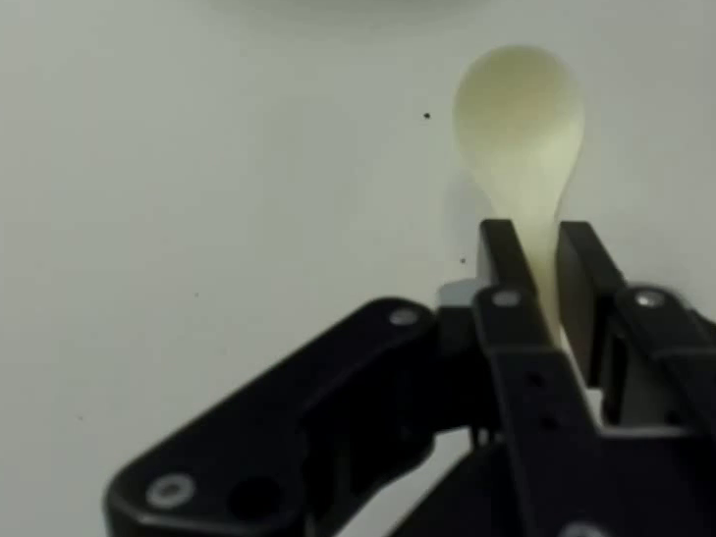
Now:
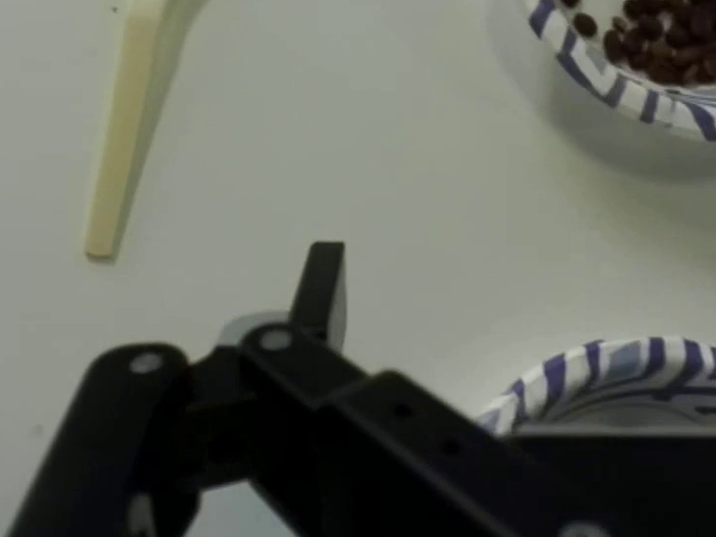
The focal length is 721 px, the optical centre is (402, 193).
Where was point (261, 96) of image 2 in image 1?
hidden
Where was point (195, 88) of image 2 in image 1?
hidden
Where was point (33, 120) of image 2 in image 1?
hidden
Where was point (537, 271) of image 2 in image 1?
out of view
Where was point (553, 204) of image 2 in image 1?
out of view
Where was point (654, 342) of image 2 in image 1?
out of view
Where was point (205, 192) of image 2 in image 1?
hidden
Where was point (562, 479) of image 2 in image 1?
on the gripper
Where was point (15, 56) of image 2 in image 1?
hidden
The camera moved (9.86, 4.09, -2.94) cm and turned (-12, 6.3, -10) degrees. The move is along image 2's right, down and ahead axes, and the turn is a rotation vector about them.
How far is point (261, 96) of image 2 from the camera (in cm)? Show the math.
Match in image 1: hidden, so can't triangulate
Estimated depth: about 25.9 cm
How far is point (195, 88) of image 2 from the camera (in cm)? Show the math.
Match in image 1: hidden, so can't triangulate
Estimated depth: about 25.7 cm
